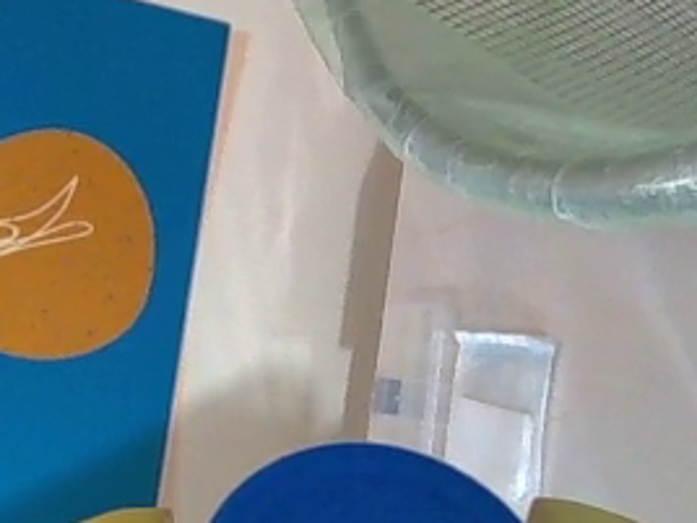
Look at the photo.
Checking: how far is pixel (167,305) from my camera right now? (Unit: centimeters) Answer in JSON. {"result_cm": 75.8}
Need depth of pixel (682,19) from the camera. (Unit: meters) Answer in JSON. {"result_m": 0.284}
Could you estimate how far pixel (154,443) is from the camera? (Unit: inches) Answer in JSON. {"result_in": 29.8}
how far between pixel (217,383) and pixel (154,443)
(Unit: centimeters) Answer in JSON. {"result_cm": 6.3}
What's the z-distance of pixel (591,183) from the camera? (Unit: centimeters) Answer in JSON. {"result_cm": 14.5}
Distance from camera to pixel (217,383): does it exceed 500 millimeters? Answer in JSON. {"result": true}
